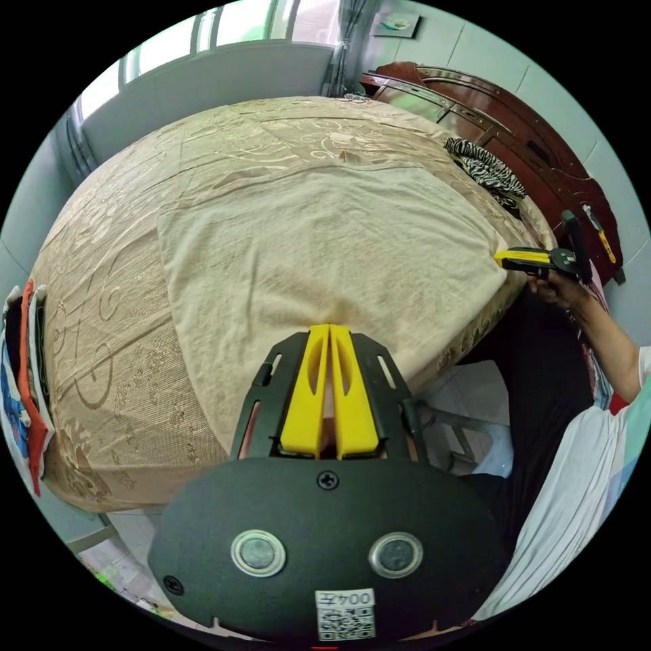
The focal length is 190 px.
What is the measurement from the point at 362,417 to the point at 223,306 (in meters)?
0.206

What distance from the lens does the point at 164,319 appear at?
20.6 centimetres

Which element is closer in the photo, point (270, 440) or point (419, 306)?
point (270, 440)

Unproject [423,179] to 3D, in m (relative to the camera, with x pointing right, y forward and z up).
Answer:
(0.259, 0.393, 0.422)

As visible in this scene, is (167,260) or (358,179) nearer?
(167,260)

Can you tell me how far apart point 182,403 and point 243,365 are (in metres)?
0.097

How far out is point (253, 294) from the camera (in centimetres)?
22.0

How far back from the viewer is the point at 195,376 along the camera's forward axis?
0.181 m

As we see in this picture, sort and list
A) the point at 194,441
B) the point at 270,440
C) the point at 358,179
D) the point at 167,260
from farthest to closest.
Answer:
the point at 358,179 → the point at 167,260 → the point at 194,441 → the point at 270,440

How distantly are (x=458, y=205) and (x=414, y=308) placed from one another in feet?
1.304

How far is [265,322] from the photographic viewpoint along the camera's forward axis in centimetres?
21.0

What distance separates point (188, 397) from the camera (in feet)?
0.593

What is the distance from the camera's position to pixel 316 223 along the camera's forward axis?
27.6 cm

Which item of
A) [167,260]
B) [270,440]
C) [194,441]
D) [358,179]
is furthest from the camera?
[358,179]

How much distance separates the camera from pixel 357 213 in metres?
0.298

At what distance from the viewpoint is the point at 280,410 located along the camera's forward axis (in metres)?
0.071

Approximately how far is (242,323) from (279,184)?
0.980 feet

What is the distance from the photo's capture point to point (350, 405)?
0.076 meters

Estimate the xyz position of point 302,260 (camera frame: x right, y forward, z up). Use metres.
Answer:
(-0.038, 0.248, 0.097)

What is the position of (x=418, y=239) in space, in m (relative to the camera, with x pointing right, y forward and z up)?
(0.161, 0.303, 0.168)

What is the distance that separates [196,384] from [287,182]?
15.19 inches

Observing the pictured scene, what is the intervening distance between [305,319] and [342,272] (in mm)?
85

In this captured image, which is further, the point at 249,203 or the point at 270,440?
the point at 249,203
